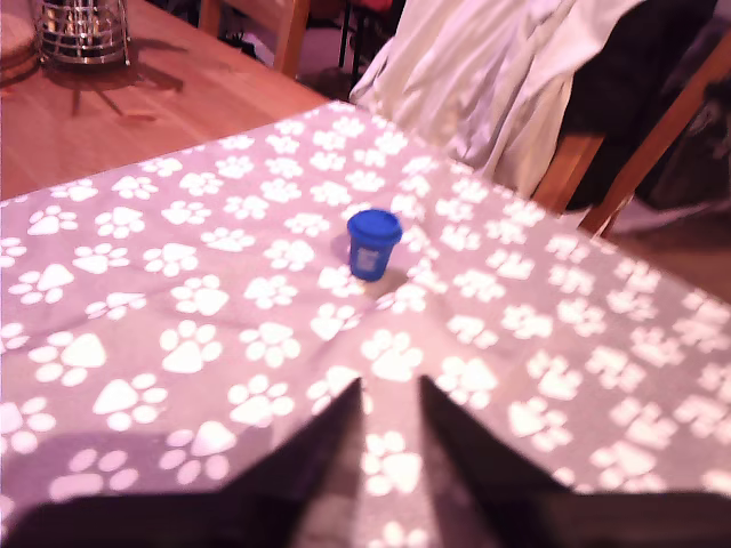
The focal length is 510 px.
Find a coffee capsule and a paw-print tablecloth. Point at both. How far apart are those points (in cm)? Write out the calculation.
Coffee capsule: at (374, 242), depth ≈ 31.8 cm
Paw-print tablecloth: at (207, 344), depth ≈ 28.1 cm
Offset across the image ≈ 10.8 cm
Depth offset = 31.8 - 28.1 = 3.7 cm
Straight-line distance = sqrt(offset across the image^2 + depth offset^2) = sqrt(10.8^2 + 3.7^2) = 11.4 cm
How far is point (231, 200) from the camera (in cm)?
39.5
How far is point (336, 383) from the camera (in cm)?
27.1
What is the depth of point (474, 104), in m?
0.65
